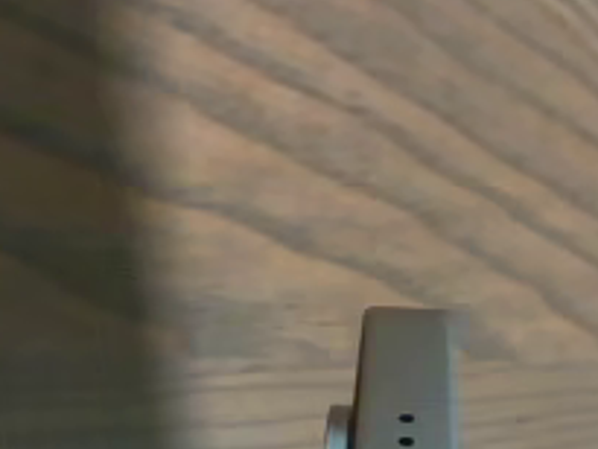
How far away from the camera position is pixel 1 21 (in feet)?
0.424

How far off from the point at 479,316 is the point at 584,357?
0.069m

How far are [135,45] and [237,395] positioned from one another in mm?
64

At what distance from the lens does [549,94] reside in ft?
0.781

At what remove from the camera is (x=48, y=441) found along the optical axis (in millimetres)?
143

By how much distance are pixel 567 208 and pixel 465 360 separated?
0.056 meters

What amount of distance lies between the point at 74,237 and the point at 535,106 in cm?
13.2

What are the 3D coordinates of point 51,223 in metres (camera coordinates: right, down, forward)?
(-0.035, 0.000, 0.138)

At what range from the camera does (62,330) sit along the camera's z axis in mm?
142

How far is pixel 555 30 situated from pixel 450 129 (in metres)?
0.048

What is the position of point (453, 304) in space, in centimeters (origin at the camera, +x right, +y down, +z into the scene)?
(3.6, 1.9, 22.0)

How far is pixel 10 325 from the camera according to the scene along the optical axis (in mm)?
136

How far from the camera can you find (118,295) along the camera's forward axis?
0.149m

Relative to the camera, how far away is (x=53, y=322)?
141 millimetres

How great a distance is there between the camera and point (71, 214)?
14.1 cm

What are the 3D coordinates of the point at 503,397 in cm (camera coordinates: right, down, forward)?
(5.5, 4.6, 24.7)

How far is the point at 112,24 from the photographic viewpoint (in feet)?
0.464
